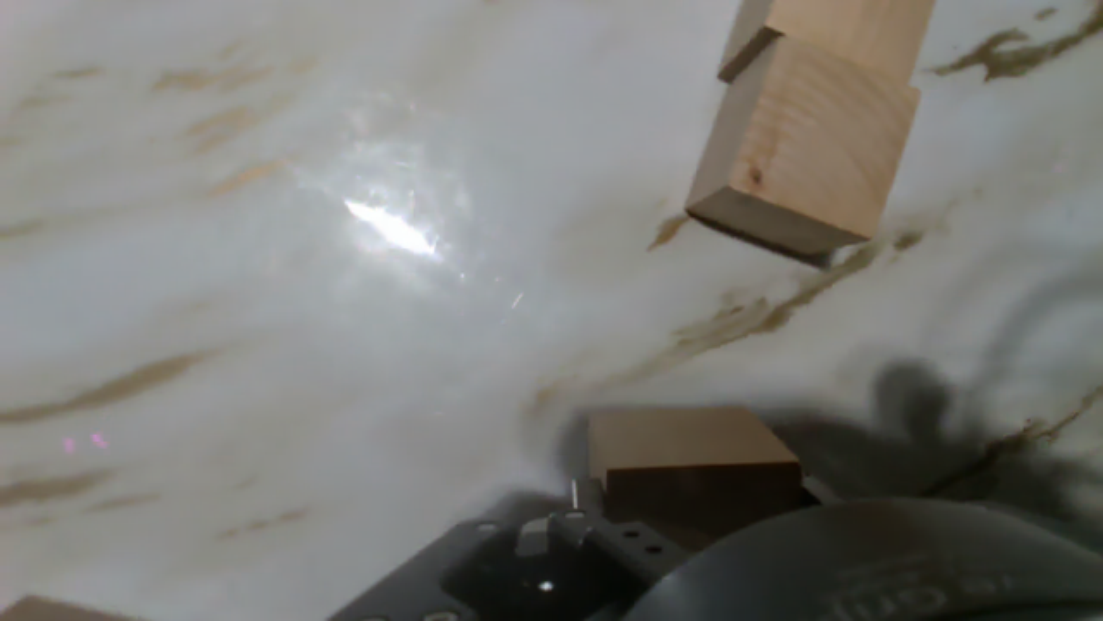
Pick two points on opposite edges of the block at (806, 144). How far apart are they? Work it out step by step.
Real span ≈ 6.5 cm
Endpoints: (770, 244), (838, 58)
Span in pixels = sqrt((838 - 770)^2 + (244 - 58)^2) = 198 px
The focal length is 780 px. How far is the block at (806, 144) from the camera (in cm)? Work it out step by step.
Distance from the camera = focal length * real span / span in pixels = 780 * 6.5 / 198 = 25.6 cm
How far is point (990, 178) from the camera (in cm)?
29.3
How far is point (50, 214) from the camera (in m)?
0.257
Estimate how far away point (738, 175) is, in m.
0.231
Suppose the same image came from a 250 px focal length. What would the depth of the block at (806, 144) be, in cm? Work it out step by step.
Distance from the camera = focal length * real span / span in pixels = 250 * 6.5 / 198 = 8.2 cm
